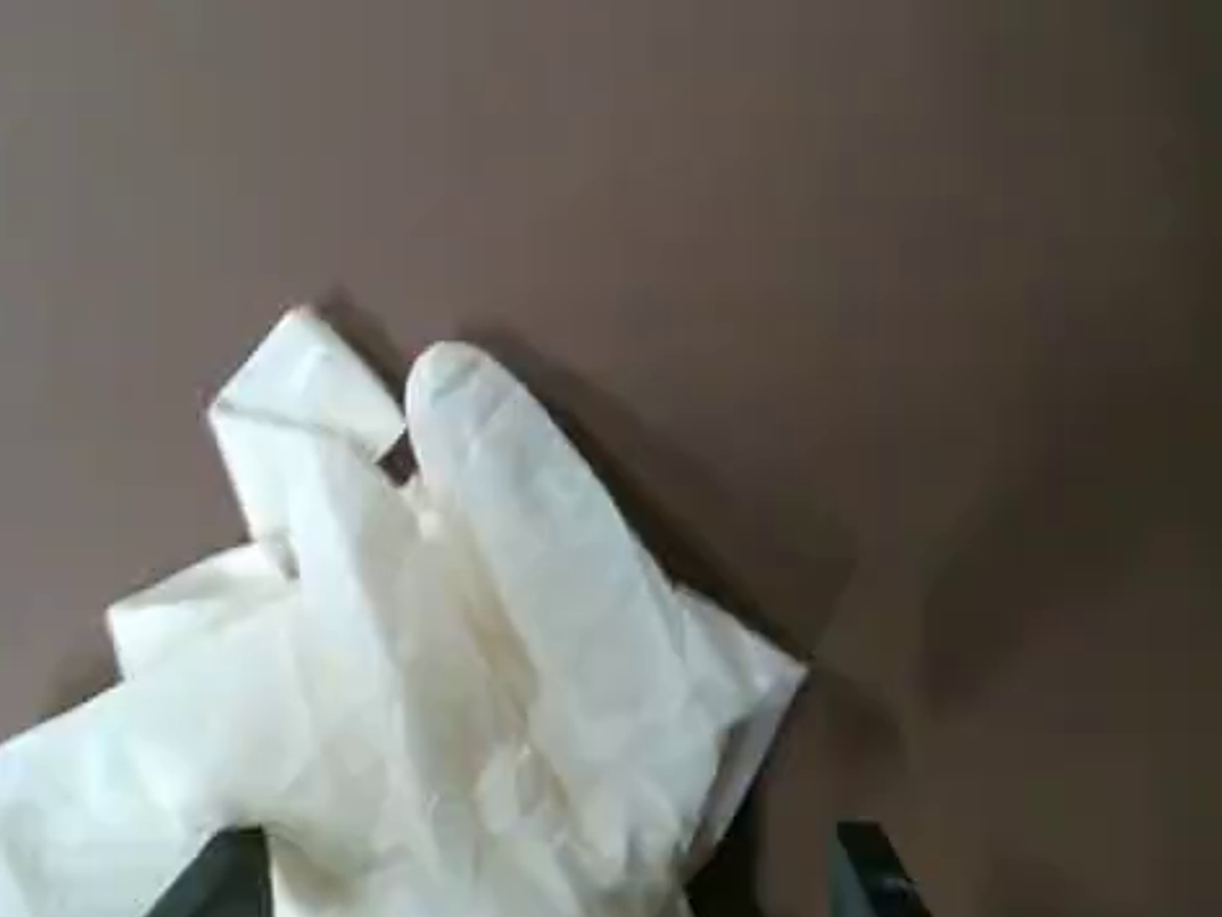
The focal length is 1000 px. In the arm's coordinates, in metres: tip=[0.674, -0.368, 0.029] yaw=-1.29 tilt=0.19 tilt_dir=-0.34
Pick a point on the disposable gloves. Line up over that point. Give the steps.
Disposable gloves: pixel (481, 721)
Where the gripper would land: (558, 840)
Offset right in the picture ≈ -0.012 m
Offset up in the picture ≈ 0.019 m
Picture right, in the arm's axes = (cos(yaw), sin(yaw)) = (cos(-1.29), sin(-1.29)) = (0.277, -0.961)
Picture up, in the arm's axes = (-sin(yaw), cos(yaw)) = (0.961, 0.277)
Move = offset right · picture right + offset up · picture up = -0.012 · (0.277, -0.961) + 0.019 · (0.961, 0.277) = (0.015, 0.017) m
New position = tip + move = (0.674, -0.368) + (0.015, 0.017) = (0.689, -0.351) m
Length of the move = √(0.015² + 0.017²) = 0.023 m
Lined up already (within 0.02 m)? 0.023 ≥ 0.02, so no
